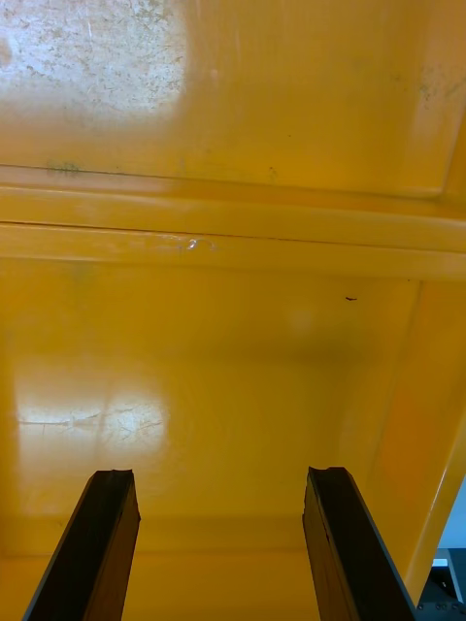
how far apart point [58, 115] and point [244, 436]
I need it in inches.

Straight line: 9.6in.

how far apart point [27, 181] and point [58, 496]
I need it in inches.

Straight line: 9.4in.

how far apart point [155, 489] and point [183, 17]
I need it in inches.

Straight line: 12.4in.

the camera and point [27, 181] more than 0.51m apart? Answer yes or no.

No

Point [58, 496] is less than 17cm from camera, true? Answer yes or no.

No

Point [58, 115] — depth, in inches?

Roughly 8.1in.

